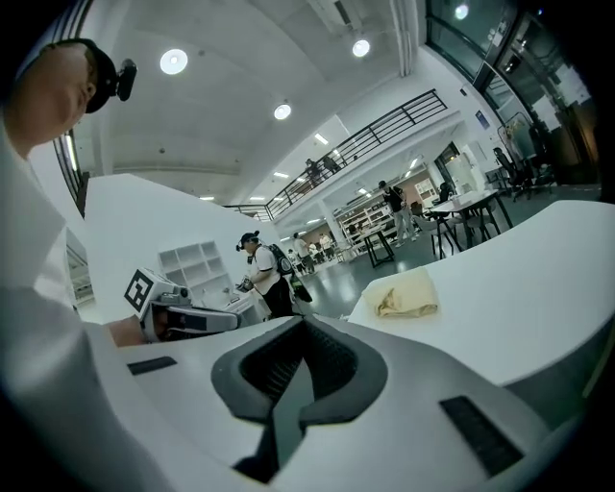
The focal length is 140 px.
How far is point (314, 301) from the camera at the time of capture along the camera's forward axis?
288.0 cm

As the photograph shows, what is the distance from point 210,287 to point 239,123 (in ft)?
17.837

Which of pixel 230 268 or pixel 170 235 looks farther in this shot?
pixel 230 268

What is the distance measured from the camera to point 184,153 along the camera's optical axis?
4059mm

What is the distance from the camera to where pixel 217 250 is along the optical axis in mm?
2438

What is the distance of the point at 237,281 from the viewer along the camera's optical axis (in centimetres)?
258.2

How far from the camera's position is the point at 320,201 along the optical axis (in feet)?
16.709

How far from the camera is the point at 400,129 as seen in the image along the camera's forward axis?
3.364 m

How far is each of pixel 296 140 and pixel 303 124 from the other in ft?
2.800

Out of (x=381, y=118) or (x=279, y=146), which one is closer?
(x=381, y=118)

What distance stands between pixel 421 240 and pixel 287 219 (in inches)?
187.65

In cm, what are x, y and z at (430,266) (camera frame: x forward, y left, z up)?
(54.6, -58.7, -10.8)

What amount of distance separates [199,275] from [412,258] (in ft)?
12.410

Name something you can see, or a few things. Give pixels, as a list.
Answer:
- pants (406,294)

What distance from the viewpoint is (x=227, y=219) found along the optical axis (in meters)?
2.989

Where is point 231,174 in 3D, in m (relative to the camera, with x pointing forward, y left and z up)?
(6.432, 3.653, 3.444)

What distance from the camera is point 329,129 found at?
5.615 metres

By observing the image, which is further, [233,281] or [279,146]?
[279,146]
